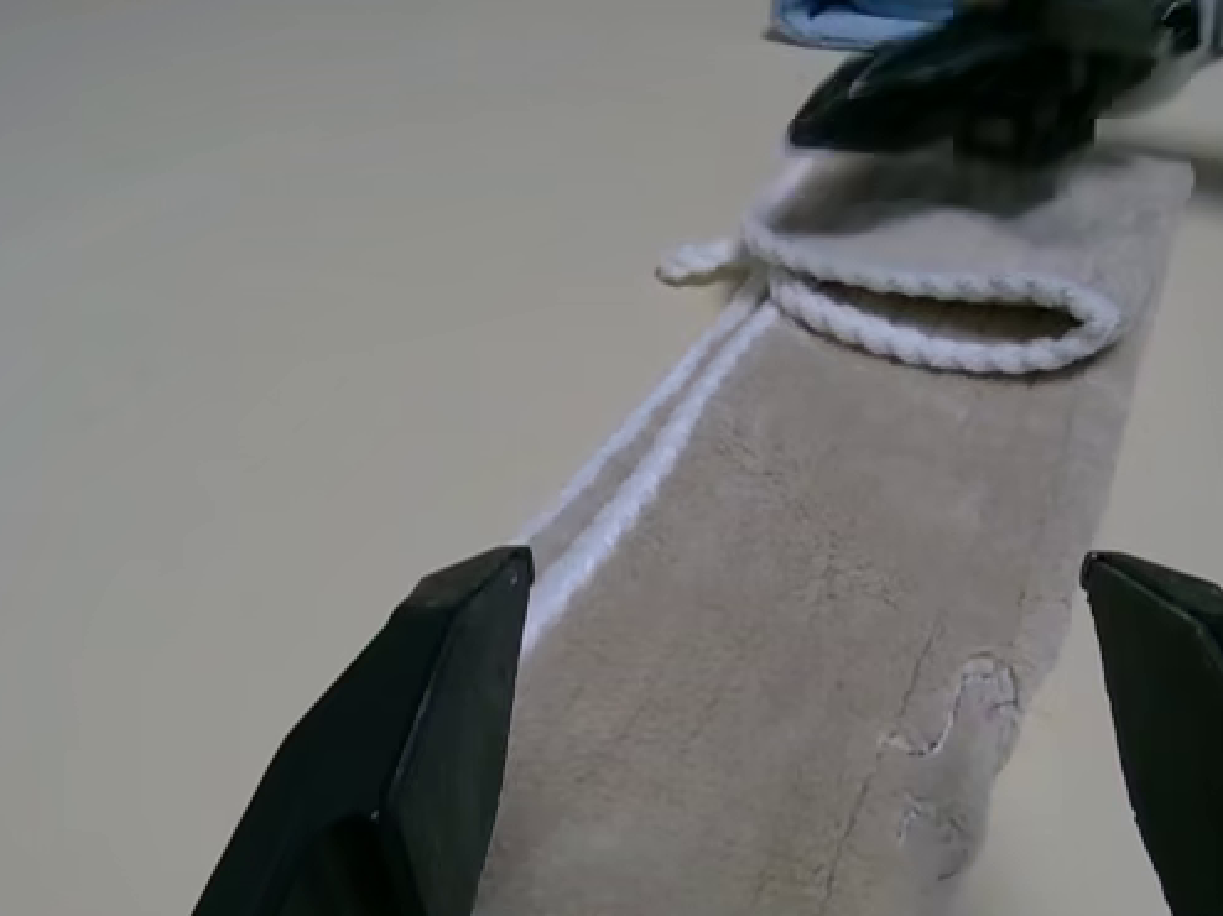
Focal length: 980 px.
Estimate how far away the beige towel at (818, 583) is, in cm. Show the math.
True span: about 13.5 cm
Edges: (554, 512), (1056, 647)
Span in the image = sqrt((1056 - 554)^2 + (647 - 512)^2) = 520 px
Distance from the camera = focal length * true span / span in the image = 980 * 13.5 / 520 = 25.4 cm
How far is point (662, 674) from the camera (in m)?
0.228
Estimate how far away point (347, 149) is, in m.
0.461
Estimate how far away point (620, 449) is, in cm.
29.1
